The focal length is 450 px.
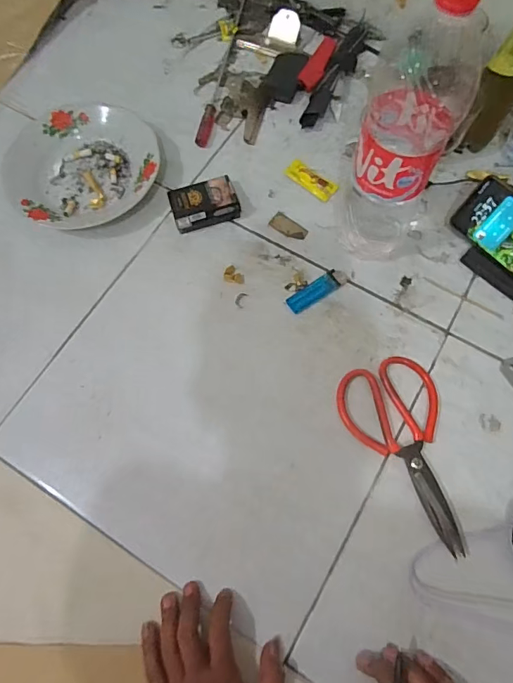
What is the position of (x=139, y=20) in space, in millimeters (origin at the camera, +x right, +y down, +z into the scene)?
(-201, -554, 765)

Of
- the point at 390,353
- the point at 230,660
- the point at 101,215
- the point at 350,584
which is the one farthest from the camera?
the point at 101,215

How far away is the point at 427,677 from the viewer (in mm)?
425

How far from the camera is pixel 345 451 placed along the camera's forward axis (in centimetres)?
51.2

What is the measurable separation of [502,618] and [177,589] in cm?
32.4

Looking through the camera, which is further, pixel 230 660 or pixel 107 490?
pixel 107 490

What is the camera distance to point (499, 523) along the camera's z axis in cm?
48.0

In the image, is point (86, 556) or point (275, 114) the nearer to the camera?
point (86, 556)

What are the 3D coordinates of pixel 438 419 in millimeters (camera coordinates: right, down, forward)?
(212, 90, 525)

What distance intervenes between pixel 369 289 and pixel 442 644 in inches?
15.31

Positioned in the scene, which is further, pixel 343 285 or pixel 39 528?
pixel 343 285

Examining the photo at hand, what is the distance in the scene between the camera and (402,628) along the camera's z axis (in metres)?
0.455

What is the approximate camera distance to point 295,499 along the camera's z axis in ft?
1.636

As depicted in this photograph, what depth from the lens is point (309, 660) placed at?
45.3 centimetres

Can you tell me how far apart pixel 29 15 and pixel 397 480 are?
2.954 feet

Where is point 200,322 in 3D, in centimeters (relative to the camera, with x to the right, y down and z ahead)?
(-7.0, -2.5, 57.3)

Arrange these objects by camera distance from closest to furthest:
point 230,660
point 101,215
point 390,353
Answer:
1. point 230,660
2. point 390,353
3. point 101,215

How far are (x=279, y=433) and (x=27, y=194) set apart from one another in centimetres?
46.5

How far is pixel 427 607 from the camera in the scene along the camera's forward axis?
0.459 meters

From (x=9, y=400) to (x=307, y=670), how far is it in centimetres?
43.8

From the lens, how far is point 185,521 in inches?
19.63

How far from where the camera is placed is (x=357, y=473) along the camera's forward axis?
1.659 ft

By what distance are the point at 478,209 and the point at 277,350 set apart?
0.310m
